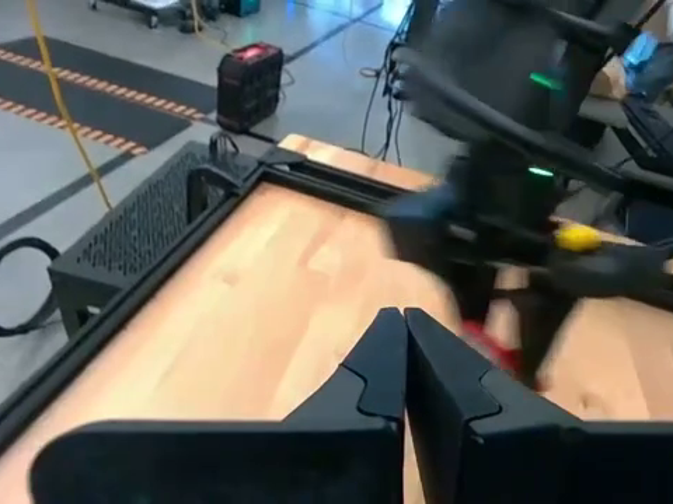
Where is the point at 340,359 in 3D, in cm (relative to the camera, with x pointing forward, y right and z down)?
(45.5, 0.4, 10.8)

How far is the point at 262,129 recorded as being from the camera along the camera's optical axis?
8.952 ft

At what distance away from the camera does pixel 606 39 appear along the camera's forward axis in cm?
21.9

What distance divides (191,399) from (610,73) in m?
0.935

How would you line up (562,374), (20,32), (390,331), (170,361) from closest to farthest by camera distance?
(390,331)
(170,361)
(562,374)
(20,32)

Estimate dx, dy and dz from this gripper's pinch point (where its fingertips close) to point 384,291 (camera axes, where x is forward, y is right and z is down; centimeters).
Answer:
(43.6, 4.3, 2.8)

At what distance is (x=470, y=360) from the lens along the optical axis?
0.076m

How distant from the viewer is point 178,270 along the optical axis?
0.511 m

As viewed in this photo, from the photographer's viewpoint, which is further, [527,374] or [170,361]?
[170,361]

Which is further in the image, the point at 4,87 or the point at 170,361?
the point at 4,87

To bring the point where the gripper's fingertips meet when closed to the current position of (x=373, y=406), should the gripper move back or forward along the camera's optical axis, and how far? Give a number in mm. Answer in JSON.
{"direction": "back", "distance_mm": 47}

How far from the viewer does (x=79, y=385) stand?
38.5cm

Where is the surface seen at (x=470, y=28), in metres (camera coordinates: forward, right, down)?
(0.185, 0.056, -0.093)

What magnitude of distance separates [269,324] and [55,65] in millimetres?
3327

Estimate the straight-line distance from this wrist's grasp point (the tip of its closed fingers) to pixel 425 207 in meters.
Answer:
0.130

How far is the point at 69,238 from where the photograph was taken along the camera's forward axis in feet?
5.847

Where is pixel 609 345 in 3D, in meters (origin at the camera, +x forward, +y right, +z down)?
(0.538, 0.335, 0.115)

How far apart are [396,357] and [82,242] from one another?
98.1cm

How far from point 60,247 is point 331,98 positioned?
2.142 metres

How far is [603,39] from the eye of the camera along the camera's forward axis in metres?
0.218

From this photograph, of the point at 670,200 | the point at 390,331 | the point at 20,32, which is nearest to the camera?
the point at 390,331

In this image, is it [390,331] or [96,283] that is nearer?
[390,331]

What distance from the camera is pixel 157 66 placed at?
327.0 cm

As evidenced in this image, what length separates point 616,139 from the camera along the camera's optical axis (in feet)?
3.009

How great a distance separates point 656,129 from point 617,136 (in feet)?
0.389

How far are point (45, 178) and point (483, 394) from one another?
7.875 ft

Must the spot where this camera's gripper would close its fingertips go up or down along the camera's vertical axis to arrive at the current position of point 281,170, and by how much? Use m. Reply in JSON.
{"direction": "up", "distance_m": 0.144}
